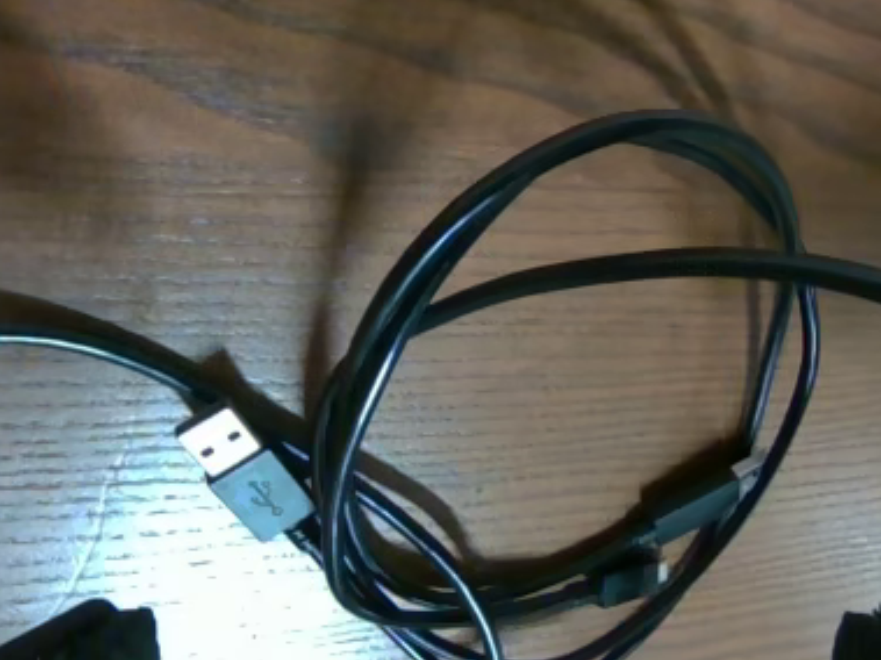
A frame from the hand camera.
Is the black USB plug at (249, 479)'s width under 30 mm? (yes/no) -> Yes.
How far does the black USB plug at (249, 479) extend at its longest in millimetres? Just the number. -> 30
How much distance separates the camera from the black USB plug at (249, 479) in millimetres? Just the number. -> 156
